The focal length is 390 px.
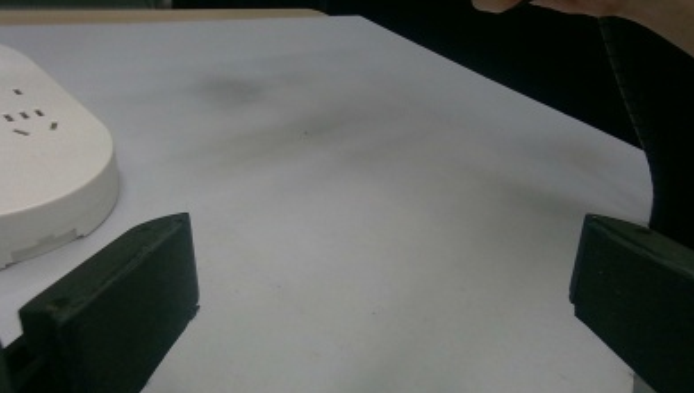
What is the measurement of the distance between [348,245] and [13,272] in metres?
0.155

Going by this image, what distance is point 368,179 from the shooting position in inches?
11.24

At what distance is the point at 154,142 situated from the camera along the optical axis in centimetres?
25.4

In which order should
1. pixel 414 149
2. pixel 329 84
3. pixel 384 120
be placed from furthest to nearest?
pixel 329 84 > pixel 384 120 > pixel 414 149

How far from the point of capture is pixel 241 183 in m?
0.244

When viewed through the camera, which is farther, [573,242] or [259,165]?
[573,242]

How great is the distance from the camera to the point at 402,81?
477 millimetres

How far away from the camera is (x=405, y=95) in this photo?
1.451 feet

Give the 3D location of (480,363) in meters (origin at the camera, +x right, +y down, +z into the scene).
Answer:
(0.065, 0.081, 0.185)

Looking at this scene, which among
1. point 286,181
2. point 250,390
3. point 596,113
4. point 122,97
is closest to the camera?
point 250,390

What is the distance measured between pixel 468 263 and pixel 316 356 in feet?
0.390

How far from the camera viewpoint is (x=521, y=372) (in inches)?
7.39

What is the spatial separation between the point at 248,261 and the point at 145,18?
1.184ft

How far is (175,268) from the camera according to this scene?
0.249ft

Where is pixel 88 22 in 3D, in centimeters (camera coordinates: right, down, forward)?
(-25.4, -17.1, 37.7)

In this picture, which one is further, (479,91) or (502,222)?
(479,91)

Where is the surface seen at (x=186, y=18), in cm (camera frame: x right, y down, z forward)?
(-18.9, -20.9, 45.3)

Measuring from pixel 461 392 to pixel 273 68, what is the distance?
34.2 centimetres

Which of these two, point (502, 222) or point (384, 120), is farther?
point (384, 120)

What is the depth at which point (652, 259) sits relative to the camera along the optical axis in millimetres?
67

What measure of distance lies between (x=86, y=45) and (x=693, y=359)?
425 mm

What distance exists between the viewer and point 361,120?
360mm

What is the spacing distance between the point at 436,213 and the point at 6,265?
0.236m
